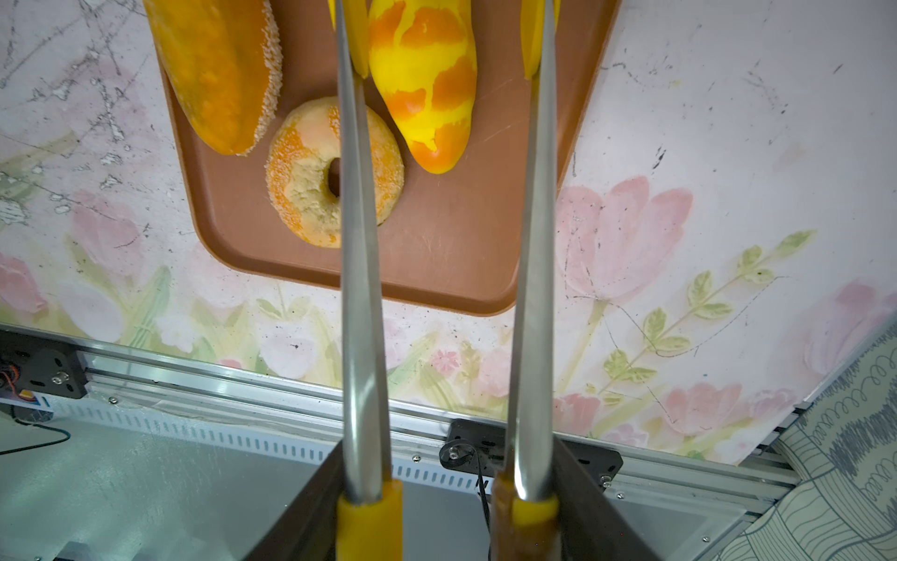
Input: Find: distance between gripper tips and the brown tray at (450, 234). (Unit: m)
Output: About 0.175 m.
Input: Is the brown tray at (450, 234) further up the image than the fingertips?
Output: Yes.
